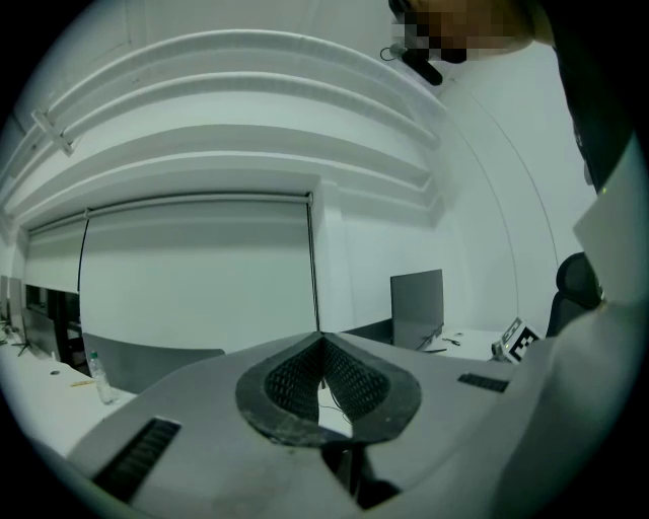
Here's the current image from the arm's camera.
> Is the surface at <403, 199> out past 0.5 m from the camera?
Yes
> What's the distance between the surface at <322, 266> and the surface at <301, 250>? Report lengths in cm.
Best guess: 18.6 cm.
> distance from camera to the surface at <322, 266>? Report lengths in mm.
Depth: 782 mm.
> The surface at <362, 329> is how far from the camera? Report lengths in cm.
Close to 62.9 cm.
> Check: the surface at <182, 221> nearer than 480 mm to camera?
No
